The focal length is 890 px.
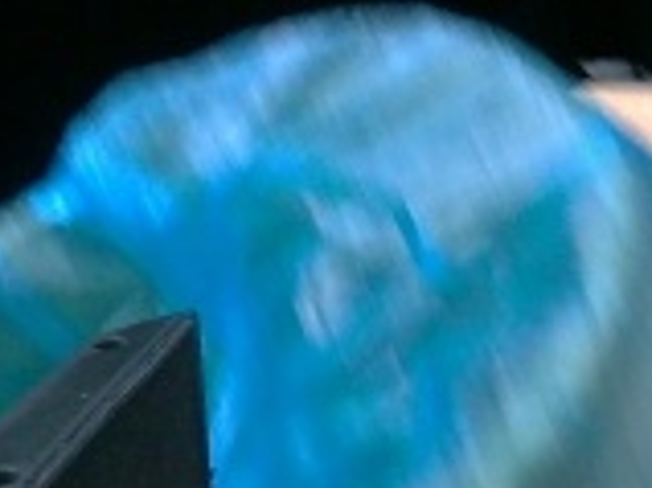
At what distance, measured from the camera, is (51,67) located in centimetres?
120.4

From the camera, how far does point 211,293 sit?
240mm

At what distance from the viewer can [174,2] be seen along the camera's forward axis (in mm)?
1284

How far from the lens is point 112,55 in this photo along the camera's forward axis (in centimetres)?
124.7

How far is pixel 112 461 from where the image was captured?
7.6 centimetres

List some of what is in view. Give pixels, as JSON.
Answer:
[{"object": "blue bag", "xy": [403, 391]}]

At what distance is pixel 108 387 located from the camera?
0.265ft

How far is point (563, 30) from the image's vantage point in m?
1.64

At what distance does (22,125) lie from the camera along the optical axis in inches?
47.12
